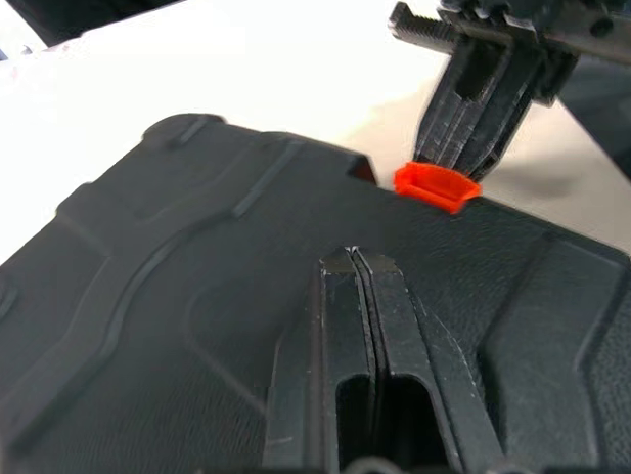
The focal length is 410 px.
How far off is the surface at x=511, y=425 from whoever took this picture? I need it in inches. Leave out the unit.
2.9
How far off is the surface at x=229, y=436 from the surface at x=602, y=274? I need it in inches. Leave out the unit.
3.9
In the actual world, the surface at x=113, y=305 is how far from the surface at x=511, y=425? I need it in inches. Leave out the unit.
4.4
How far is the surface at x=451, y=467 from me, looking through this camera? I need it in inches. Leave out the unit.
2.0
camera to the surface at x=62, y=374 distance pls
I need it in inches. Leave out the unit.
4.4
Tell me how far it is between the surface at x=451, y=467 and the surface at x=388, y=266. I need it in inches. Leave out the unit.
1.8
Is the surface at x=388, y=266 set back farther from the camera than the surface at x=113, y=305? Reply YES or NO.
NO
